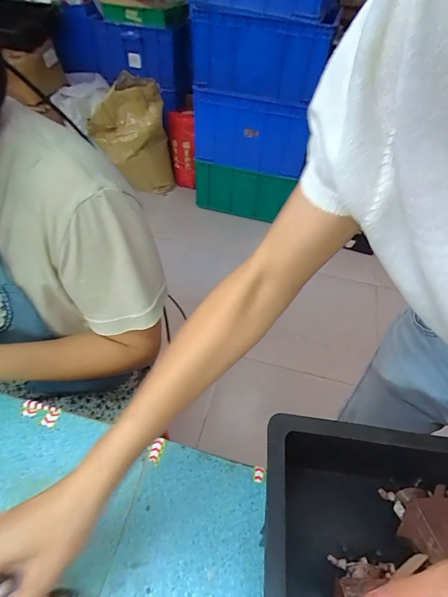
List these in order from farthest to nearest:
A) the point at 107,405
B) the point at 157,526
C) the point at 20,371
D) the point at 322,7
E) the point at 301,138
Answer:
the point at 301,138, the point at 322,7, the point at 107,405, the point at 20,371, the point at 157,526

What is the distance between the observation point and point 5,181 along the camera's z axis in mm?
368

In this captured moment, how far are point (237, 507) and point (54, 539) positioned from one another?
20.3 centimetres

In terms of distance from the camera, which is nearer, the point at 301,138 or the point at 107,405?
the point at 107,405

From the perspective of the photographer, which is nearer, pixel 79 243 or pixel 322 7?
pixel 79 243

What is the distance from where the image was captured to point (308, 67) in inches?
53.28

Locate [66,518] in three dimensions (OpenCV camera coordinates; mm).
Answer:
(-113, 157, 247)

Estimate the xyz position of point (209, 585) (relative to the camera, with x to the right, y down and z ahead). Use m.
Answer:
(-0.014, 0.278, 0.334)

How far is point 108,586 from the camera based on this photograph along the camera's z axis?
1.080 ft

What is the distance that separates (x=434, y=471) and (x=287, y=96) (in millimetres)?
1435

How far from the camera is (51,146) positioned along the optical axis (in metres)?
0.362

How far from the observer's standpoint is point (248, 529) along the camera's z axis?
1.203 ft

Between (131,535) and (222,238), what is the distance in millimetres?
1566

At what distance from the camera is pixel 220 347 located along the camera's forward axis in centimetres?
31.6

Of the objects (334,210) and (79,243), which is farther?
(79,243)

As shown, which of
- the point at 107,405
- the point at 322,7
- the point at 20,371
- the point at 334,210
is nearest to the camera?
the point at 334,210

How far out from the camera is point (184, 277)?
1763 mm

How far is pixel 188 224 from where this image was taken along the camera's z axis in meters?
1.823

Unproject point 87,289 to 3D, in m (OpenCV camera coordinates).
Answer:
(-0.164, -0.011, 0.421)

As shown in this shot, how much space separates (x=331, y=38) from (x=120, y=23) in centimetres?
98.0

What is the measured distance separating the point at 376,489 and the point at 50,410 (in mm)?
402

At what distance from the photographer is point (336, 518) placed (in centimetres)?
37.5

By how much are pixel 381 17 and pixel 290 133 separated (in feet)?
4.810
